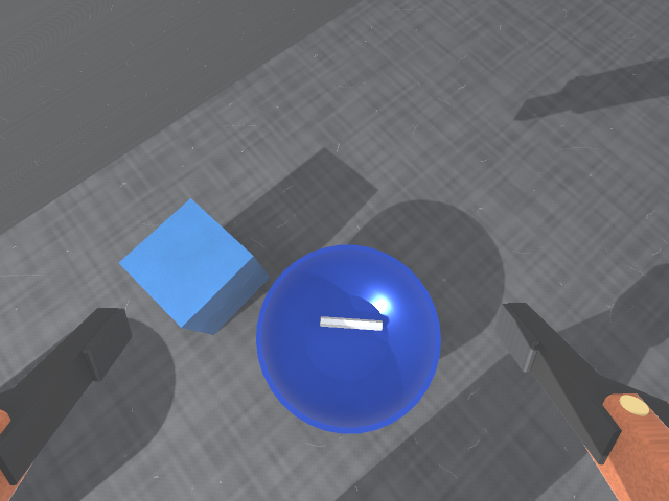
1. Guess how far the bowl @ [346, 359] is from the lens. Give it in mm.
223 millimetres
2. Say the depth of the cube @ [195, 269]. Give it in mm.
192 millimetres
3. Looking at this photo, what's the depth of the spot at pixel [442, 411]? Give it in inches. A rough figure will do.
9 inches
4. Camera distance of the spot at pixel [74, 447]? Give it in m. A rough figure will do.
0.21 metres
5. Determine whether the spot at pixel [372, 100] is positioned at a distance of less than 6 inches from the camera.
no
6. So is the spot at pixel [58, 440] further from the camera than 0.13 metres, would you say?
yes
